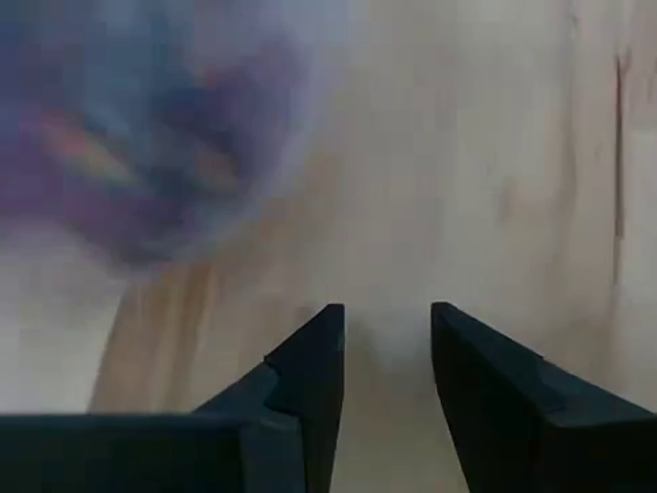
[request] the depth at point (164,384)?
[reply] about 128 mm
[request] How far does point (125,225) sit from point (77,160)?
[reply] about 31 mm
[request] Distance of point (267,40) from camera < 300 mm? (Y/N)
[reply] Y
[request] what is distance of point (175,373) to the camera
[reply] about 128 mm
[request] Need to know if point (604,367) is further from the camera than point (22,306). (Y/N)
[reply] N
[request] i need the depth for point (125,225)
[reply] about 140 mm
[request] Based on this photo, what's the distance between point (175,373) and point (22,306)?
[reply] about 57 mm
